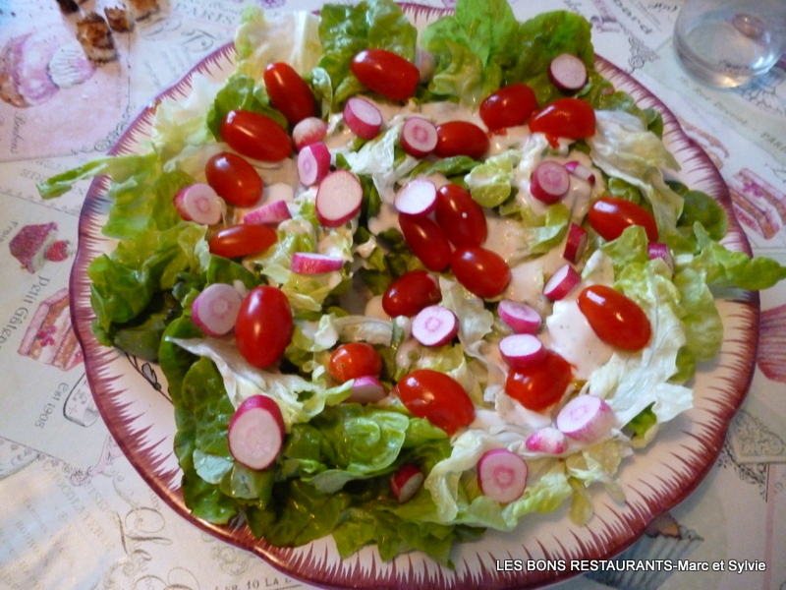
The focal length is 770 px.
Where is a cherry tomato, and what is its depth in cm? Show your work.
Location: (436, 399)
Opposite edges: (401, 380), (474, 419)
Apparent size = sqrt((474 - 401)^2 + (419 - 380)^2) = 83 px
True size: about 3.6 cm
Depth = focal length * true size / apparent size = 770 * 3.6 / 83 = 33.4 cm
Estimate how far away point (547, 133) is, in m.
0.408
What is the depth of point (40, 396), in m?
0.407
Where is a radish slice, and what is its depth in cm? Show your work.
Location: (256, 432)
Opposite edges: (252, 468), (261, 395)
Apparent size = sqrt((261 - 252)^2 + (468 - 395)^2) = 74 px
True size: about 3.0 cm
Depth = focal length * true size / apparent size = 770 * 3.0 / 74 = 31.2 cm
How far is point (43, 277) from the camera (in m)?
0.446
